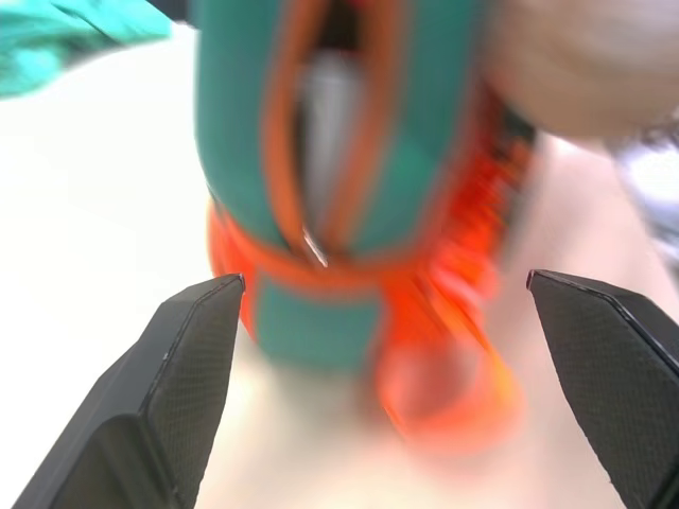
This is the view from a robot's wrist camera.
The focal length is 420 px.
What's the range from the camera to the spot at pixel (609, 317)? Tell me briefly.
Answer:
2.9 inches from the camera.
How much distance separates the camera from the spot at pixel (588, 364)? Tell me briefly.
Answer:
It's roughly 3.2 inches from the lens.
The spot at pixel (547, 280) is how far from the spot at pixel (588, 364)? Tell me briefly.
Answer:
My estimate is 0.9 inches.
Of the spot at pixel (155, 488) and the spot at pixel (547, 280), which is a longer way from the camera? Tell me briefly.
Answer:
It would be the spot at pixel (547, 280).
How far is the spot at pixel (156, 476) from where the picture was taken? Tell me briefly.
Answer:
2.4 inches.
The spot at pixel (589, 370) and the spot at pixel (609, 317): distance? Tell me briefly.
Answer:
Somewhere around 0.5 inches.
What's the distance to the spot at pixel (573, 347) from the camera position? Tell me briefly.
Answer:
The depth is 3.4 inches.
